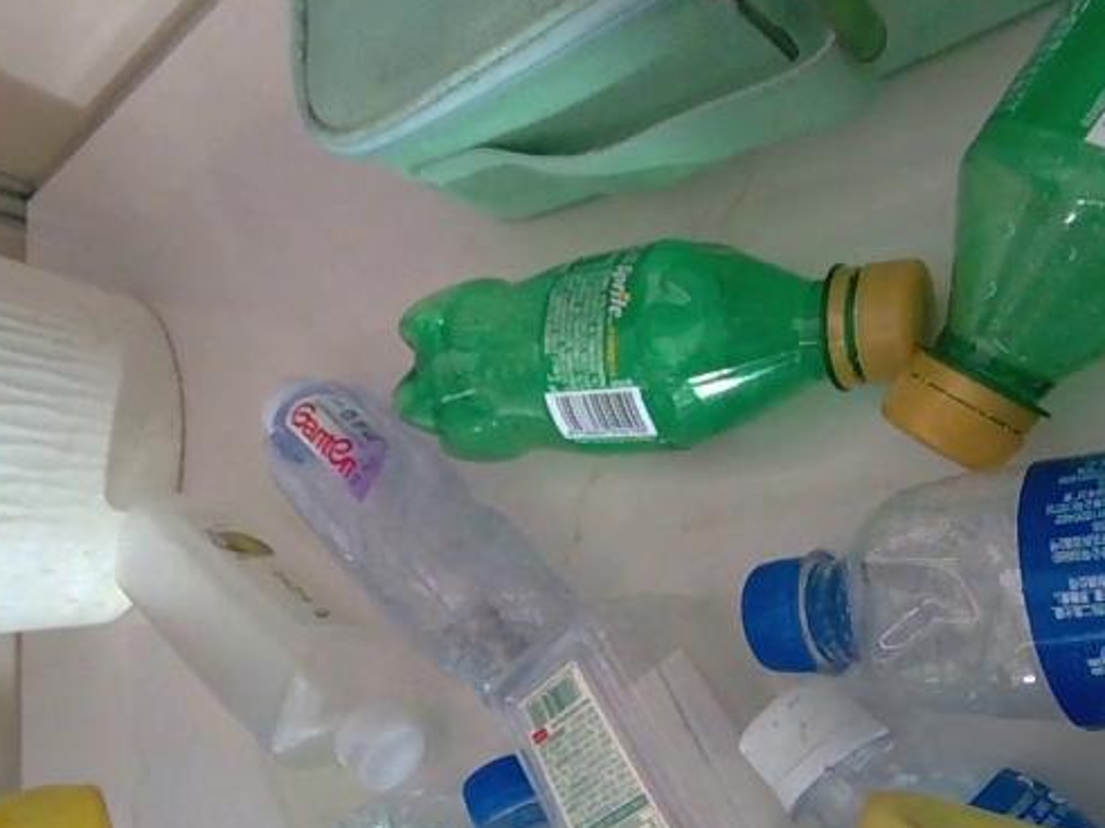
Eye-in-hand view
**If the robot pushed the blue-capped bottle seen at <1011, 592> sideways toward the green Sprite bottle seen at <658, 345>, would it push to the right or left, as seen by the camera?**
left

**If this photo were flipped top-to-bottom, which side of the green Sprite bottle seen at <658, 345> would the blue-capped bottle seen at <1011, 592> be on: right or left?**
right

**Is it false that the yellow cap seen at <957, 415> is bigger than the green Sprite bottle seen at <658, 345> in real life?**
yes

**Imagine arms parked at each side of the frame. Which arm, right or left, would need to stretch more to reach the yellow cap seen at <957, 415>?**
left

